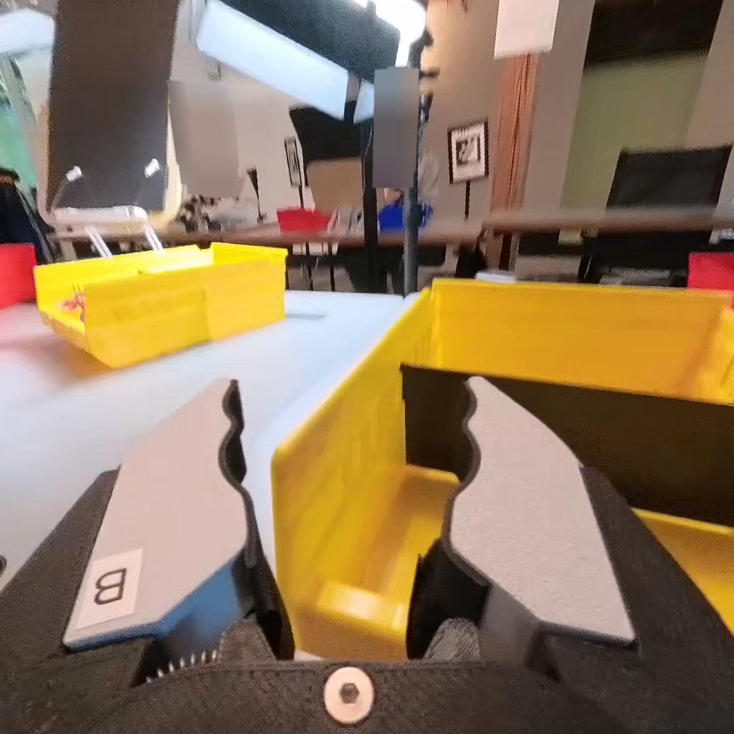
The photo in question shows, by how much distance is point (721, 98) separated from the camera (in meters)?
4.44

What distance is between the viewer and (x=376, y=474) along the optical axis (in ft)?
0.71

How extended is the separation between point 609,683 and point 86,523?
0.284 feet

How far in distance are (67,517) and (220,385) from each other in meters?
0.05

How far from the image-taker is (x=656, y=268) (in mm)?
1755

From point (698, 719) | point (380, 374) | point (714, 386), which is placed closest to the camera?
point (698, 719)

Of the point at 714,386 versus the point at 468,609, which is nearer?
the point at 468,609

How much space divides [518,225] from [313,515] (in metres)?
1.74

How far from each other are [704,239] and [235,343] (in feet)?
5.79

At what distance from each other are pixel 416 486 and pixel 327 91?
68.4 cm

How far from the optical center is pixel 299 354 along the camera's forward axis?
0.52 m

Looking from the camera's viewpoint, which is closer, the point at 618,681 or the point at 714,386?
the point at 618,681

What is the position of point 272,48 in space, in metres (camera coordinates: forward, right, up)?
(0.650, -0.140, 0.453)

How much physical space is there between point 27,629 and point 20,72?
23.220 ft

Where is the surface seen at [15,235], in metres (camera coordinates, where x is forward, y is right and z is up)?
(3.355, -2.831, 1.022)

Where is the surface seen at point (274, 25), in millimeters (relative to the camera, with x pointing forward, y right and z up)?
(514, -108, 383)

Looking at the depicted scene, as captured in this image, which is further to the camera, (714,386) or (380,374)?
(714,386)

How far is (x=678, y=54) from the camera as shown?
5307 mm

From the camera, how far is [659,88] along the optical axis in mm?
5461

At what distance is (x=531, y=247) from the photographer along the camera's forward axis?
5.834 ft

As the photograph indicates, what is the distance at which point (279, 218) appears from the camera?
218.8cm

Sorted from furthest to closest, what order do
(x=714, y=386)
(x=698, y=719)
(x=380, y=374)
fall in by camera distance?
(x=714, y=386) → (x=380, y=374) → (x=698, y=719)

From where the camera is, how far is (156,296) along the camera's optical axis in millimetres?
506
